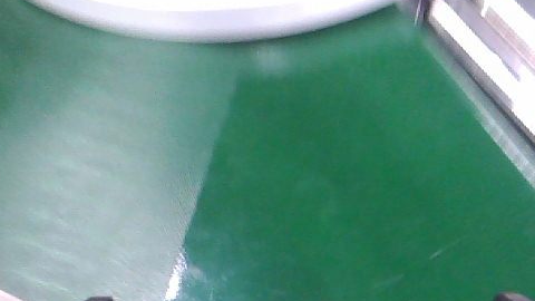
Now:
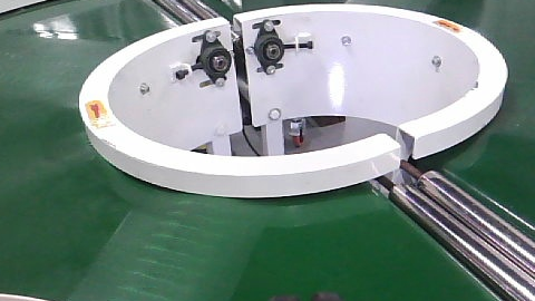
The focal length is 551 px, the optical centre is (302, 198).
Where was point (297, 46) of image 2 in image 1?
out of view
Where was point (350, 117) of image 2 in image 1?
out of view
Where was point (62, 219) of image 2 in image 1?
out of view
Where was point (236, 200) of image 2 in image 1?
[188, 41]
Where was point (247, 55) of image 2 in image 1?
out of view
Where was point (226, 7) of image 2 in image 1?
out of view
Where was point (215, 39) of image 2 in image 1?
out of view
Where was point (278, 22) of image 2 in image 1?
out of view
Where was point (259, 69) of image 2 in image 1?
out of view
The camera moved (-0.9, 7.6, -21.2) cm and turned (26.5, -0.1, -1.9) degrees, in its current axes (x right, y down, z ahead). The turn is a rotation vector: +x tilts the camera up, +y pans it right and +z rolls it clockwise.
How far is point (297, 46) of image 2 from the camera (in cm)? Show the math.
Match in image 1: out of view, so can't triangulate
Depth ~ 110.7 cm
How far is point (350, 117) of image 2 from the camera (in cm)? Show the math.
Match in image 1: out of view, so can't triangulate
Depth ~ 119.3 cm
